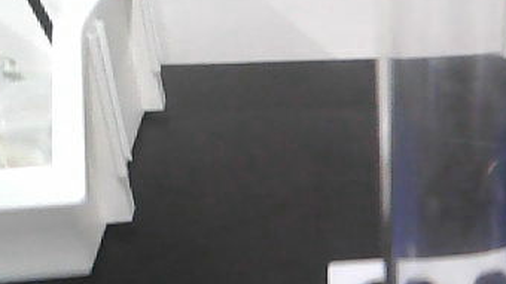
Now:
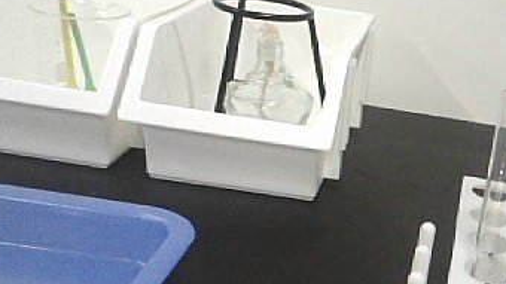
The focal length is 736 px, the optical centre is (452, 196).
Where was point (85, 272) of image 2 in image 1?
out of view
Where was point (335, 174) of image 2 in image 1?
[124, 213]
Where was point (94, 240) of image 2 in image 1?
out of view
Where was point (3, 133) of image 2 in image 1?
out of view
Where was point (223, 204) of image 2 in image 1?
out of view
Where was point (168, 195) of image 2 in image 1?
out of view
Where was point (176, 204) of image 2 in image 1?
out of view
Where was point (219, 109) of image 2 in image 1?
out of view
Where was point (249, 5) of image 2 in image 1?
out of view
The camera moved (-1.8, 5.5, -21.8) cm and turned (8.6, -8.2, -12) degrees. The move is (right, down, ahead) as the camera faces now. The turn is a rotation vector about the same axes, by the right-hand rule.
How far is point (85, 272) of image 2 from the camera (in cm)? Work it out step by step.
In image 1: out of view, so can't triangulate
Depth ≈ 43.9 cm
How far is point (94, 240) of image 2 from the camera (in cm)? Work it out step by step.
In image 1: out of view, so can't triangulate
Depth ≈ 45.4 cm
